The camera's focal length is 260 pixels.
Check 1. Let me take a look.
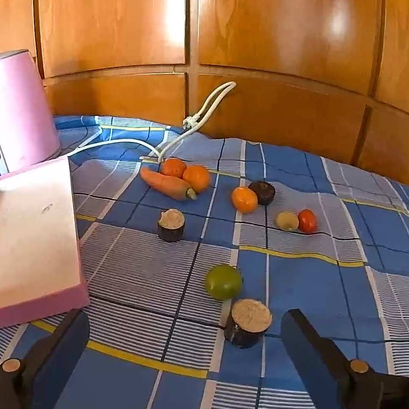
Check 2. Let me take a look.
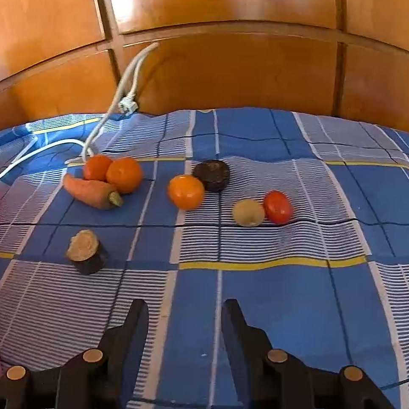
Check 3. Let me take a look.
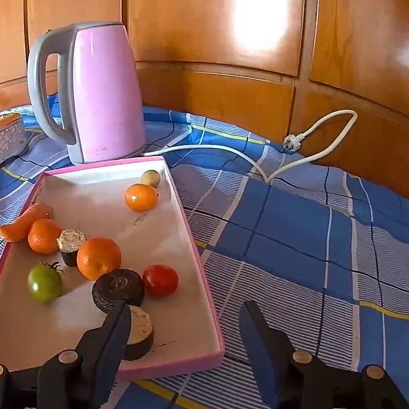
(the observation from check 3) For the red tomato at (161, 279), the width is 1.1 inches.
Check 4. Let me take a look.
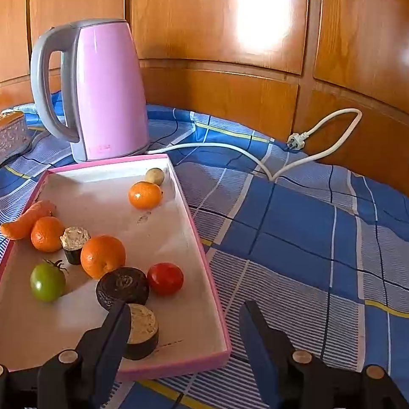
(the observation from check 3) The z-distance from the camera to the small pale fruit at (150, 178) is 13.2 inches.
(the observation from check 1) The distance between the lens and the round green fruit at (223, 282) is 8.9 inches.
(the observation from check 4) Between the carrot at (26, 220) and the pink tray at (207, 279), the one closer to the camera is the pink tray.
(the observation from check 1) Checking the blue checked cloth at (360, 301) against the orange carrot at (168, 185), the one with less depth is the blue checked cloth.
